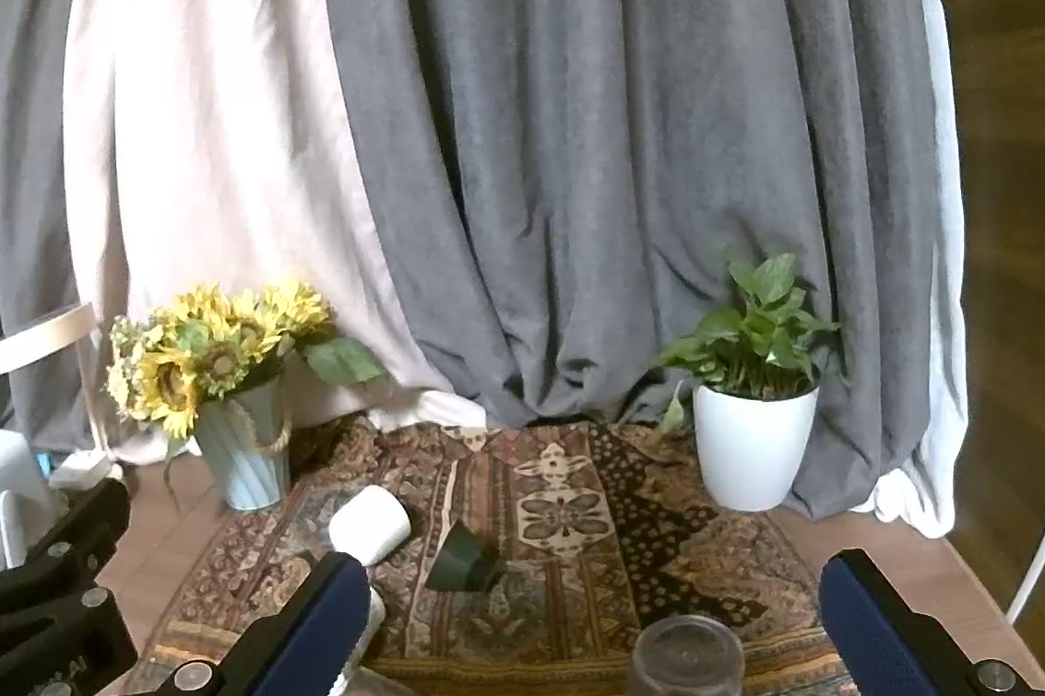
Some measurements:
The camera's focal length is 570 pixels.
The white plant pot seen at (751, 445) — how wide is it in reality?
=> 0.118 m
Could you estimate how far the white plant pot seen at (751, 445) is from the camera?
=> The depth is 0.575 m.
